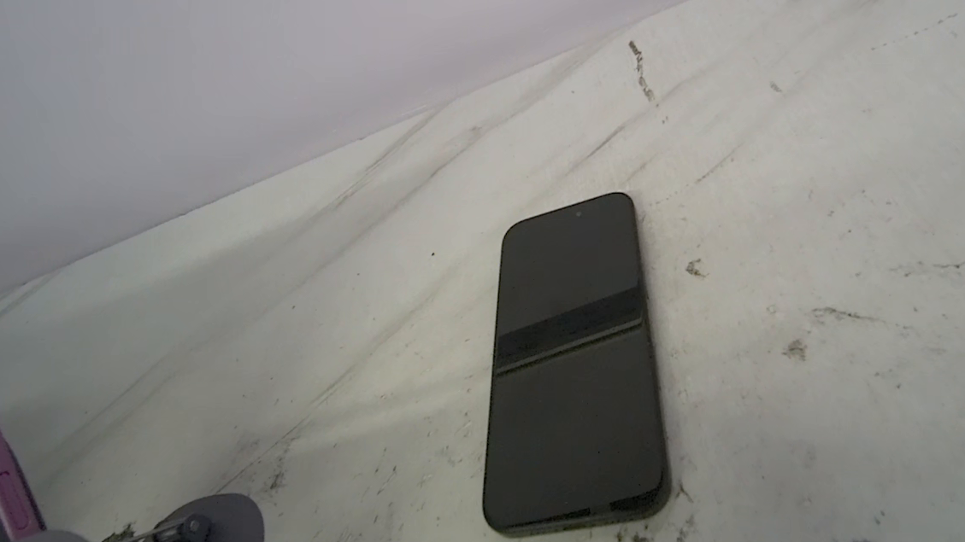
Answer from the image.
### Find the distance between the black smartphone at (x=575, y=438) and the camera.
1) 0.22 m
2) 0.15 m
1

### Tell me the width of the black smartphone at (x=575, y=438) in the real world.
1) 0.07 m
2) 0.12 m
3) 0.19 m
1

